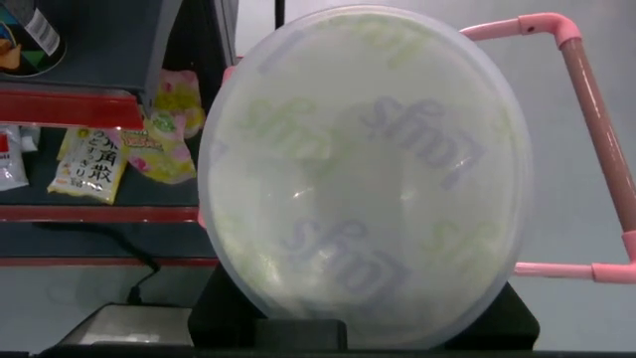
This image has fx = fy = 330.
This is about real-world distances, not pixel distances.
direct distance point (583, 218)–point (129, 39) - 1.86 meters
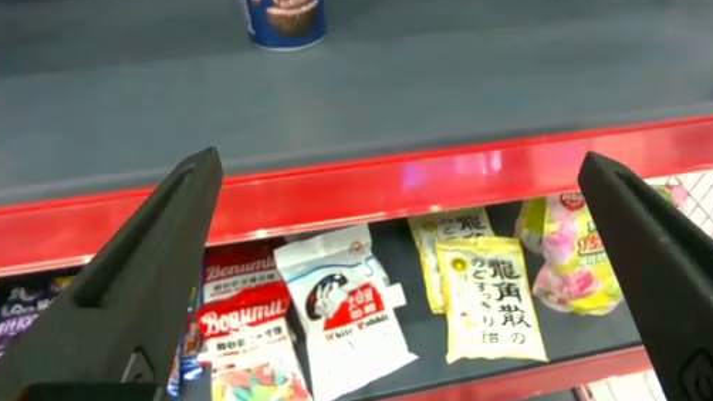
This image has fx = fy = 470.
direct distance point (328, 74)–point (700, 59) - 0.29 meters
